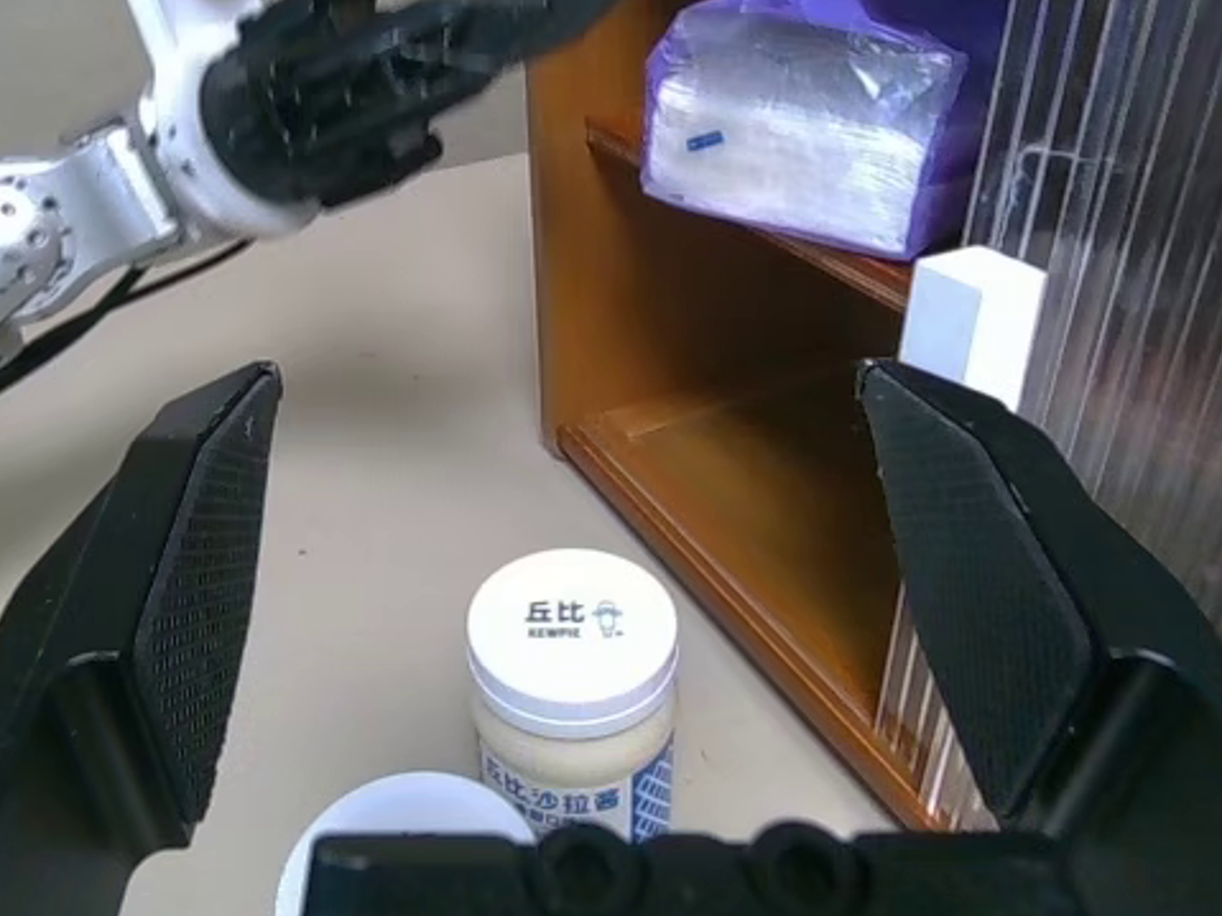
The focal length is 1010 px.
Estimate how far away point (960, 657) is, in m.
0.086
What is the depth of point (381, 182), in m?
0.309
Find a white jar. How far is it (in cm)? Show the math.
Location: (572, 631)
Edges: (475, 689), (673, 698)
Apparent size = sqrt((673 - 475)^2 + (698 - 689)^2) = 198 px
Real size: about 4.6 cm
Depth = focal length * real size / apparent size = 1010 * 4.6 / 198 = 23.5 cm
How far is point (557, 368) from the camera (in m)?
0.393
